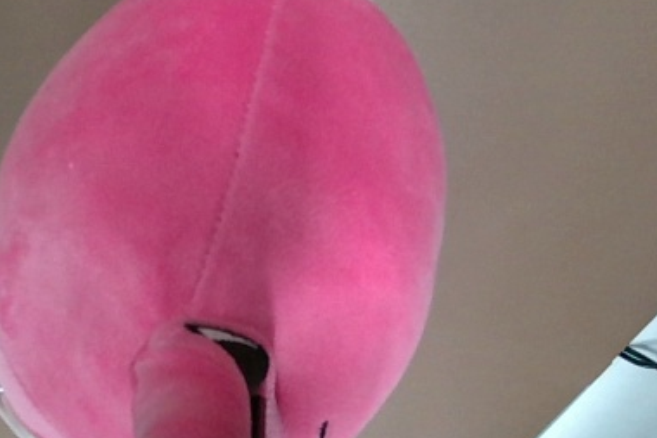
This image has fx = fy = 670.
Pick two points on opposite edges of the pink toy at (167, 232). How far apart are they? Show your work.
Actual span ≈ 13.5 cm
Edges: (22, 117), (380, 401)
Span in the image = √((380 - 22)² + (401 - 117)²) = 457 px
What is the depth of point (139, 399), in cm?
14.2
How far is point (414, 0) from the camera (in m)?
0.468
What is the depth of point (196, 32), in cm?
19.4
